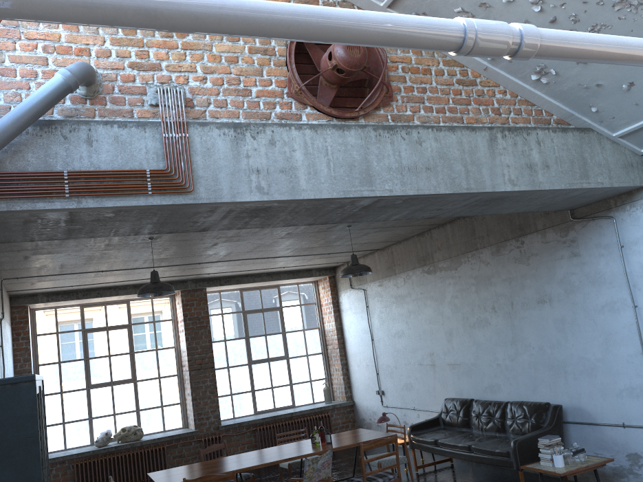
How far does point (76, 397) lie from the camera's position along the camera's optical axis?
12333 millimetres

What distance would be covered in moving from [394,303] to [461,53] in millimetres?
10242

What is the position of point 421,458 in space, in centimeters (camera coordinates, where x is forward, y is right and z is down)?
(1064, 174, 379)

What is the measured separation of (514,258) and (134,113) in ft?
19.6

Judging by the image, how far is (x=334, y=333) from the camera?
556 inches

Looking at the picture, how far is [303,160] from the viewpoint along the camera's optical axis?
16.9ft

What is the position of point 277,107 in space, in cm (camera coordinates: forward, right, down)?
(526, -38, -115)

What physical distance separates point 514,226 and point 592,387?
7.82ft

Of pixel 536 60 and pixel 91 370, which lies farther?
pixel 91 370

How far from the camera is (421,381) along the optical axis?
11.2 metres

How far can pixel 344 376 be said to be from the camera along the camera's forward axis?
13880mm

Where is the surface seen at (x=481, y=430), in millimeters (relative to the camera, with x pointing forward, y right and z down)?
(8998, 2356, 2791)

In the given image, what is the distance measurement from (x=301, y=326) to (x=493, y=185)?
9.28 metres

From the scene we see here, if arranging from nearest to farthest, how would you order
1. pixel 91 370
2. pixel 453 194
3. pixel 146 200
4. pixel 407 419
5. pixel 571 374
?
pixel 146 200
pixel 453 194
pixel 571 374
pixel 407 419
pixel 91 370

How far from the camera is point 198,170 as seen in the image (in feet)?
15.6

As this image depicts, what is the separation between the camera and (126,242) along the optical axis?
26.6 ft

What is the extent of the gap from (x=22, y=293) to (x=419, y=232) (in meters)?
7.49

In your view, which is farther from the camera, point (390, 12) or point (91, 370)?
point (91, 370)

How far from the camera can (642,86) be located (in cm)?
584

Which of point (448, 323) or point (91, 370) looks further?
point (91, 370)

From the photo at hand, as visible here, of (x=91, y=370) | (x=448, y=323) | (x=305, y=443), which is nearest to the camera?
(x=305, y=443)

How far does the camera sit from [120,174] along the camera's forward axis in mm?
4512

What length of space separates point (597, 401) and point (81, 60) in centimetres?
690
